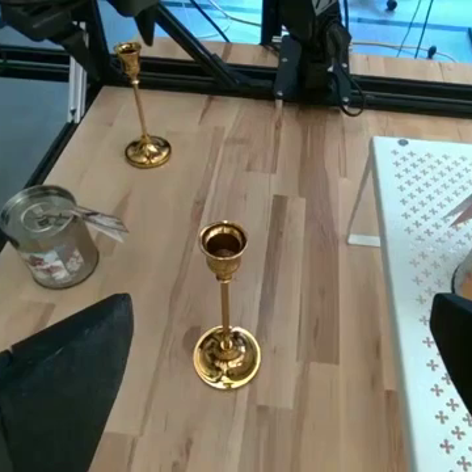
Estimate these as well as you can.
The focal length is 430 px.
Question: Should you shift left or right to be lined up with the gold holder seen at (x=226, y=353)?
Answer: left

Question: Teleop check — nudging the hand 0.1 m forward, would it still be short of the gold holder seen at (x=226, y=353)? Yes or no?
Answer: yes

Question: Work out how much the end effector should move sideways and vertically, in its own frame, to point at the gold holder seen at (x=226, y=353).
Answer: left: 0.036 m and down: 0.201 m

